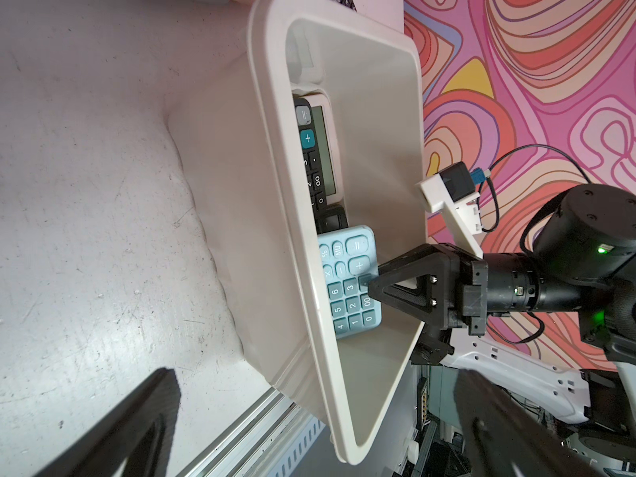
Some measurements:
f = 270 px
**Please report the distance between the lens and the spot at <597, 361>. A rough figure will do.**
It's 0.57m away.

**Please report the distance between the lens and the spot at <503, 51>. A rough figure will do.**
It's 0.54m away.

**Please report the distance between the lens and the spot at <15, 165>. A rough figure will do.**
It's 0.16m away.

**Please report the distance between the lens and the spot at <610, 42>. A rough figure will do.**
It's 0.44m away.

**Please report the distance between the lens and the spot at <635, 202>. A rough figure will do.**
It's 0.20m away.

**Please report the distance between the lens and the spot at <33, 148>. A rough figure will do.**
It's 0.16m away.

